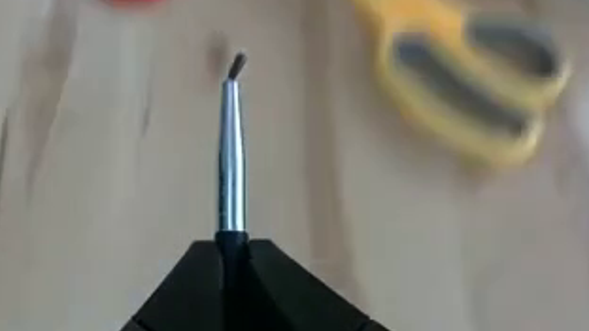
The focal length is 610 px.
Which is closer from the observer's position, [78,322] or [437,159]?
[78,322]

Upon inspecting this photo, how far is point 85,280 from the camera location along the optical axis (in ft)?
0.693

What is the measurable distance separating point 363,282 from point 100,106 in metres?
0.122

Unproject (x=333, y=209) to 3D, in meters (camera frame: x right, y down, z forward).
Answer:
(0.014, 0.017, 0.241)

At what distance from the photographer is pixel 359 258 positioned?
0.235m

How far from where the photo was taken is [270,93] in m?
0.257

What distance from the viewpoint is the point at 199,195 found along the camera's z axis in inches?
9.18

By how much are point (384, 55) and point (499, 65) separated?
0.053 meters

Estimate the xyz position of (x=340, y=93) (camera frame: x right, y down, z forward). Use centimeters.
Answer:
(1.8, -3.0, 26.3)

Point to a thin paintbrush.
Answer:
[233,146]

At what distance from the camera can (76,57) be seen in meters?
0.248

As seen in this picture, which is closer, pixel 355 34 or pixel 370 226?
pixel 370 226

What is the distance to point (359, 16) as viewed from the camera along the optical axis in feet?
0.923

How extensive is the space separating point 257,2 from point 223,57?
3.3cm

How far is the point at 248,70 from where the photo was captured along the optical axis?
260mm

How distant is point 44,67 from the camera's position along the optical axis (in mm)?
243

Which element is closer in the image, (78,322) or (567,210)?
(78,322)

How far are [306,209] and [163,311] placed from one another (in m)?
0.165
